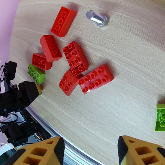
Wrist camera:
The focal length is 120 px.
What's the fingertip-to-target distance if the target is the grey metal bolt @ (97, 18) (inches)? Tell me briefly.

6.5in, roughly.

